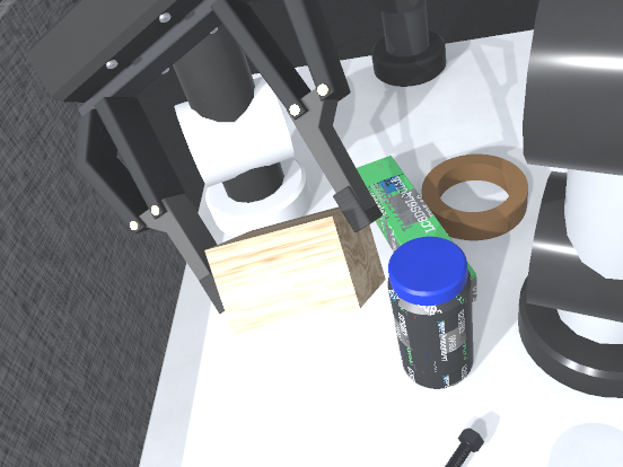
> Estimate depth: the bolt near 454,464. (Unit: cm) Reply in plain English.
The depth is 41.9 centimeters.
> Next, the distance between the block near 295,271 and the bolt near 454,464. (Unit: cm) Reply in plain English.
It comes to 24.9 centimeters.
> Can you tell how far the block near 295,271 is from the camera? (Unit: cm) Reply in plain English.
25.5 centimeters.
